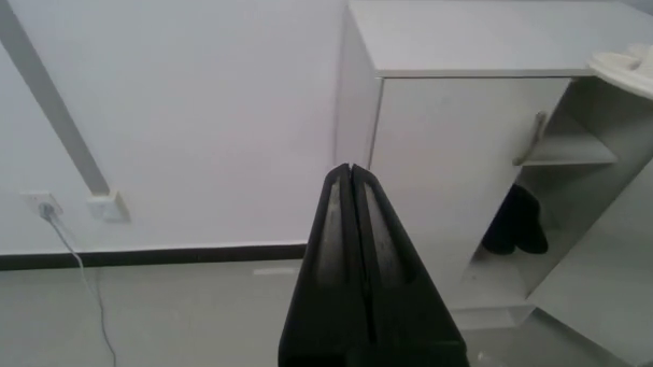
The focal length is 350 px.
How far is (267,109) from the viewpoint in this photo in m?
0.689

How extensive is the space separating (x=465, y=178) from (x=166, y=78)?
531mm

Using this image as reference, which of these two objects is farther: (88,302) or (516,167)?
(88,302)

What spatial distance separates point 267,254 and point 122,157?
0.449 meters

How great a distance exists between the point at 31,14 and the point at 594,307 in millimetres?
1148

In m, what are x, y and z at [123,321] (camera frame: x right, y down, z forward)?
(-0.521, 0.353, 0.884)

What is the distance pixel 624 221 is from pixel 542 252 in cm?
14.3

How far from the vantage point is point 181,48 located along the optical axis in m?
0.598

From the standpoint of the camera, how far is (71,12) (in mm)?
547

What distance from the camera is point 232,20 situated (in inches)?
22.67

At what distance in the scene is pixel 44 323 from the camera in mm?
873

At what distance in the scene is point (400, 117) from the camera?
1.337 feet

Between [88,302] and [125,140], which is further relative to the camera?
[88,302]

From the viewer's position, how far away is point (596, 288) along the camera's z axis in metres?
0.698

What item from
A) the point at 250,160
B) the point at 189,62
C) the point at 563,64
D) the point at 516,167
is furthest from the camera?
the point at 250,160

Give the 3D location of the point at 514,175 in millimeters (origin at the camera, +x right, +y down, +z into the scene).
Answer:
(272, -11, 512)

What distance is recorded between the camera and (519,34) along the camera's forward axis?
45.0 cm

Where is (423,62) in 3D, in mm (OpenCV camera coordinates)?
(103, -128, 379)

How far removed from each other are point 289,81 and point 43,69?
1.382ft

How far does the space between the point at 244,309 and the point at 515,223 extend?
68.1 centimetres

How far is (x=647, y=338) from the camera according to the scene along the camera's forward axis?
0.682 meters

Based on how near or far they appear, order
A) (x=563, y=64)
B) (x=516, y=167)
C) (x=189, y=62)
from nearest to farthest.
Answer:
(x=563, y=64), (x=516, y=167), (x=189, y=62)

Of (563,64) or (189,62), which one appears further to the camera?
(189,62)
